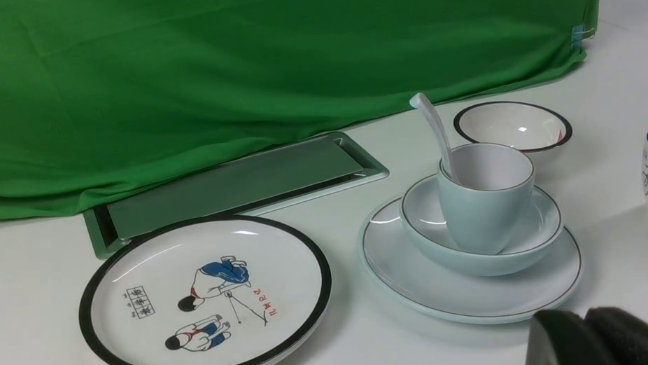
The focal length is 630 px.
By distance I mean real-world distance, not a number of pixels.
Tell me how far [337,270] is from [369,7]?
1.074 feet

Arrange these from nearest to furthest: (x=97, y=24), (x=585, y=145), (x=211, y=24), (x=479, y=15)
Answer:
1. (x=97, y=24)
2. (x=211, y=24)
3. (x=585, y=145)
4. (x=479, y=15)

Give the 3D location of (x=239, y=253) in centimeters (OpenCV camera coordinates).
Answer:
(-7.2, 6.1, 54.2)

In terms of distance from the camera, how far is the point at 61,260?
0.557 meters

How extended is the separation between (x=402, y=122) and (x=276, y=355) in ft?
1.367

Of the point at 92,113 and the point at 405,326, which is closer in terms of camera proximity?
the point at 405,326

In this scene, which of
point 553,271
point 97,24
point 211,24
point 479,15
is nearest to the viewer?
point 553,271

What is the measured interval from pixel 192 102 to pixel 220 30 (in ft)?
0.259

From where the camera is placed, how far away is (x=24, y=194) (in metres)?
0.611

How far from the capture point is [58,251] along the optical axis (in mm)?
569

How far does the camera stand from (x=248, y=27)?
657mm

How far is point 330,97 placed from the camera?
73.8cm

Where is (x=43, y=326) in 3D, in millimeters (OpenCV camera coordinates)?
(-214, 110, 487)

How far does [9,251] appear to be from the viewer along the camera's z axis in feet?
1.873

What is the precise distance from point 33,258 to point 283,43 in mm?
327

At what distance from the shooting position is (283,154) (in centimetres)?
70.2

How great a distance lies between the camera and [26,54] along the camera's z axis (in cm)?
57.4

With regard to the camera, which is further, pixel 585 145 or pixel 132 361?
pixel 585 145

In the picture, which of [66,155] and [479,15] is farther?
[479,15]

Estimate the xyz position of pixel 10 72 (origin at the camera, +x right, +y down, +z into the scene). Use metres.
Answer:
(-0.279, -0.098, 0.573)

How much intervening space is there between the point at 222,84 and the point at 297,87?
0.289 feet

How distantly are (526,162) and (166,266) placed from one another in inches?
12.06

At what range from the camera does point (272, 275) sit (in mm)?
516
